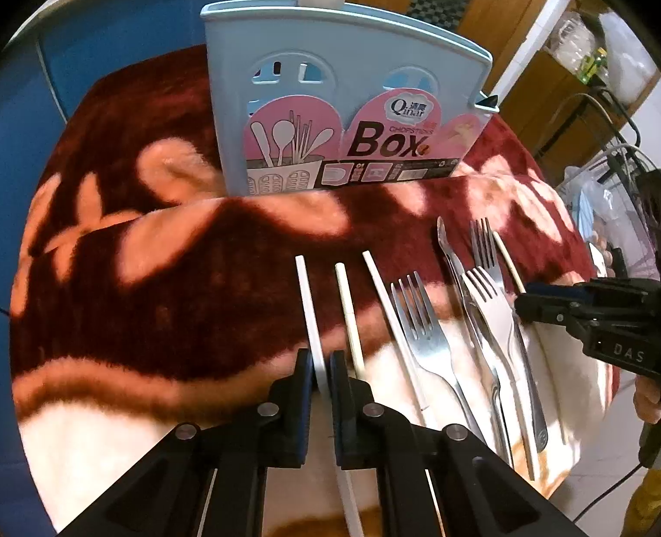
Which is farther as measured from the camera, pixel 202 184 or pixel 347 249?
pixel 202 184

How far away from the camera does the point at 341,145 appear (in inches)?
5.39

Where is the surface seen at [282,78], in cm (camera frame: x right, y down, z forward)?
(-2.0, -8.2, 9.2)

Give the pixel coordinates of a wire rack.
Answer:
(612, 181)

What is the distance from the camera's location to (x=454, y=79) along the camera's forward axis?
4.18 inches

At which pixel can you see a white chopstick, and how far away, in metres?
(307,303), 0.128 metres

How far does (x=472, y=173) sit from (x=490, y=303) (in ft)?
0.512

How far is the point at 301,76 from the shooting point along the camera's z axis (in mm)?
94

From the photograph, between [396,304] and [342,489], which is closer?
[342,489]

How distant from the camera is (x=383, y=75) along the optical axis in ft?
0.328

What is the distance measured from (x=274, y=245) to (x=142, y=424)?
0.381 ft

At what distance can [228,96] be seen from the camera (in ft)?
0.311

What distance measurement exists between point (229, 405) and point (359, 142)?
0.149 metres

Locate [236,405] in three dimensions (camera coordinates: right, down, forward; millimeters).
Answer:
(-42, 61, 104)

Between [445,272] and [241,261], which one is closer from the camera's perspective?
[241,261]

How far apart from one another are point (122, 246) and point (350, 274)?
0.132 m

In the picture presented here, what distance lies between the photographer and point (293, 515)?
0.085 metres

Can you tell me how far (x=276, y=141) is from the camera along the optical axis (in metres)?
0.123

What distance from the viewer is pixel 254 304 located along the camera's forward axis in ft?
0.405
